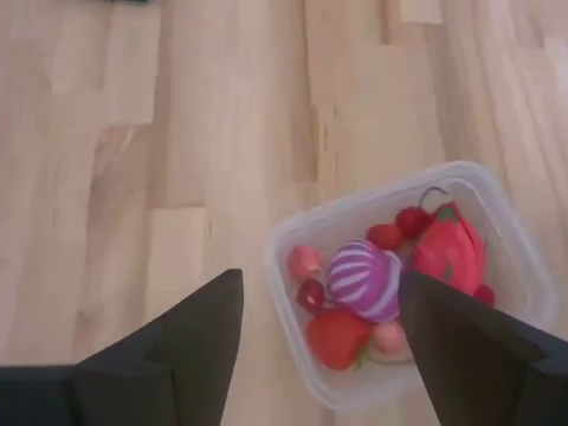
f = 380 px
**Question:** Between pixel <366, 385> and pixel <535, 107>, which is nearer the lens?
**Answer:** pixel <366, 385>

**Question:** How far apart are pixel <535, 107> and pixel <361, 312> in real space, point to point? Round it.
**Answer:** ~26 cm

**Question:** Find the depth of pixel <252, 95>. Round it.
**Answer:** ~34 cm

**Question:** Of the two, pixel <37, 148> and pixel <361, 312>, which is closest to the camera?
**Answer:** pixel <361, 312>

